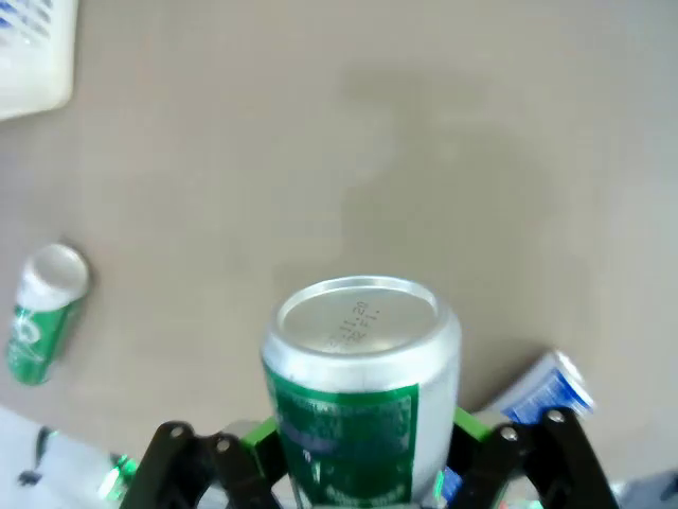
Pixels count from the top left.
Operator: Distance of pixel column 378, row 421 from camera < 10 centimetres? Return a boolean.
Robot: True
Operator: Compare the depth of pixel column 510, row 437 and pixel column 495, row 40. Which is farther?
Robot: Pixel column 495, row 40
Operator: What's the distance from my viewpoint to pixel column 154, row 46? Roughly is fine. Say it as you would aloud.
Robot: Twenty centimetres
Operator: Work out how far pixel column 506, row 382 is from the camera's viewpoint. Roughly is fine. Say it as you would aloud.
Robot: Twenty-six centimetres
